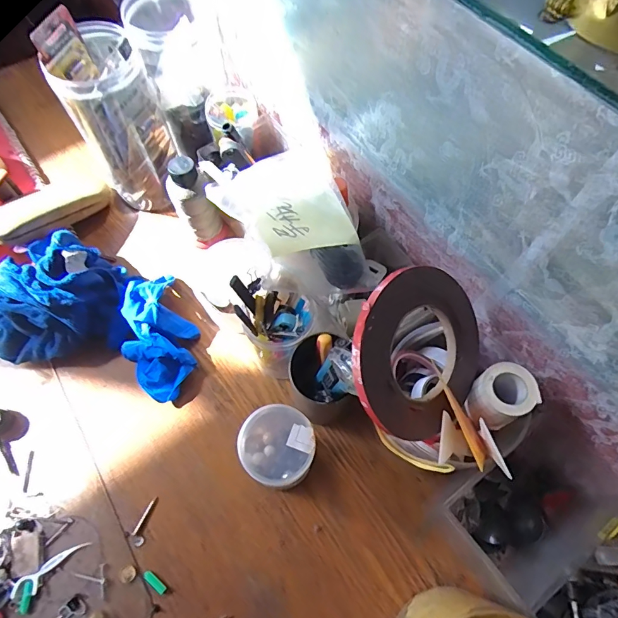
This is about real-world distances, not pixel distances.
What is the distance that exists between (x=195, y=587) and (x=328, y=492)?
15.5 centimetres

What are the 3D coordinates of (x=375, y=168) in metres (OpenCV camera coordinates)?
(0.065, -0.138, 0.412)

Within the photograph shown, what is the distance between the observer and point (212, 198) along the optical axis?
43.3 cm

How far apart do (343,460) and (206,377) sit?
18.1cm

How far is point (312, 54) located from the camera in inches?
15.96

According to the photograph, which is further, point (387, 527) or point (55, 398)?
point (55, 398)

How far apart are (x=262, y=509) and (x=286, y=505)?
25 millimetres

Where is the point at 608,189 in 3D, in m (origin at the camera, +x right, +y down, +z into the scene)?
(0.177, -0.070, 0.248)

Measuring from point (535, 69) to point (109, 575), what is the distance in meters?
0.54

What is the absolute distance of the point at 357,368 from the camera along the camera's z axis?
0.31 m

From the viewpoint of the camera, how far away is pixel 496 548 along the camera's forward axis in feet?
1.31

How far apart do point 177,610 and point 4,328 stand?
13.70 inches

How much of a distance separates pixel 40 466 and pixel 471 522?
0.44 m

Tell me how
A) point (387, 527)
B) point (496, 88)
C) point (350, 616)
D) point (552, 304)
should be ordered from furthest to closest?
point (387, 527), point (350, 616), point (552, 304), point (496, 88)

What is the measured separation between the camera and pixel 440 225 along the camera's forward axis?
0.38 metres

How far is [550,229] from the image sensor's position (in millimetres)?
291

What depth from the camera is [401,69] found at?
329 mm

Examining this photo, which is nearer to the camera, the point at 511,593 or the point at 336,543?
the point at 511,593

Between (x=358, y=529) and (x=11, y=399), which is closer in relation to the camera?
(x=358, y=529)

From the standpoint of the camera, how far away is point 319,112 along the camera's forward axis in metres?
0.44

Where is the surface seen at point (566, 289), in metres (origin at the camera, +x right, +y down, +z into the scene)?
(0.188, -0.015, 0.306)

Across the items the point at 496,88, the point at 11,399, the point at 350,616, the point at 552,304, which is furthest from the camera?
the point at 11,399

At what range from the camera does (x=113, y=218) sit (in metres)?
0.60
